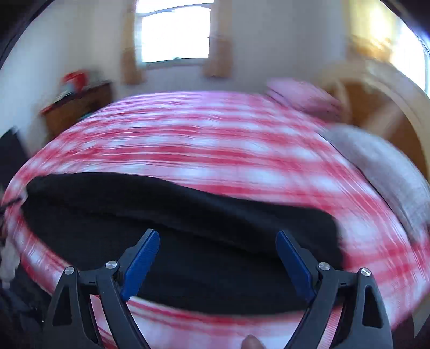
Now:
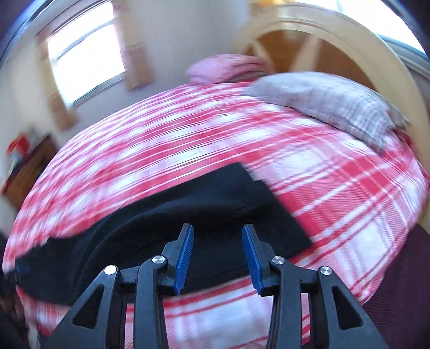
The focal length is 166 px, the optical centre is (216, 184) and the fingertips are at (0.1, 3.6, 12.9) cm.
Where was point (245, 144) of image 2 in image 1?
[319, 189]
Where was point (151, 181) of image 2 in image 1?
[226, 186]
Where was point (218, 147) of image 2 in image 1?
[295, 181]
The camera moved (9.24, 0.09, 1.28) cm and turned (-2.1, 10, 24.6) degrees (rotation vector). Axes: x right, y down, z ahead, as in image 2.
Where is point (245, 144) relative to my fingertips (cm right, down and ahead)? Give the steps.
Match in image 1: (319, 189)
Lens distortion: too large to triangulate
Estimated depth: about 34.3 cm
Right of the camera: about 6.2 cm
Down from the camera: about -8.7 cm
Offset = (right, down, depth) - fingertips = (6.2, -8.7, 34.3) - (0.1, 3.6, 12.9) = (6.1, -12.3, 21.4) cm
Between the fingers? no
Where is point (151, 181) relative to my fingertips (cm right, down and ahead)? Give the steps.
Match in image 1: (226, 186)
Lens distortion: too large to triangulate
Estimated depth: about 32.3 cm
Right of the camera: about -13.5 cm
Down from the camera: about -0.7 cm
Offset = (right, down, depth) - fingertips = (-13.5, -0.7, 32.3) - (0.1, 3.6, 12.9) = (-13.6, -4.3, 19.4) cm
Between the fingers? no
